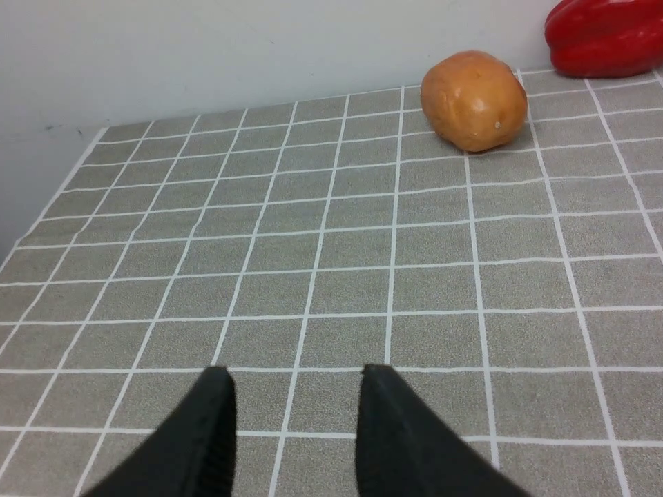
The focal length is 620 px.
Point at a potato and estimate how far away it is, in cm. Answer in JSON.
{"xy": [474, 99], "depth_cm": 40.2}
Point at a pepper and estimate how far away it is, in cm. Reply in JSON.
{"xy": [608, 35], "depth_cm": 44.4}
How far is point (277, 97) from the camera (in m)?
0.560
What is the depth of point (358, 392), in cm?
30.0
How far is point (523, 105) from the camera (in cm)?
40.8
